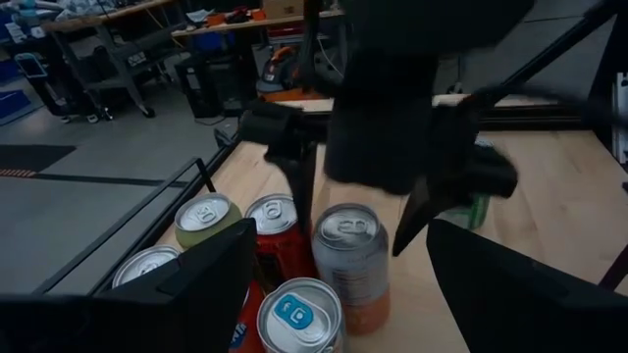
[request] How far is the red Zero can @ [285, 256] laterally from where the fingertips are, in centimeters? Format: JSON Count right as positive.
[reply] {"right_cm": -3.8}
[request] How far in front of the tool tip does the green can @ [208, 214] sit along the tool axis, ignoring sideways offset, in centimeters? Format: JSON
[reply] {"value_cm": 17.7}
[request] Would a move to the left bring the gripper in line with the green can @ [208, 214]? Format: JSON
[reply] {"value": true}
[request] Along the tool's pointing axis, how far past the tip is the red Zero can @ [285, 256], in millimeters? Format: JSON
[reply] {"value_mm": 141}
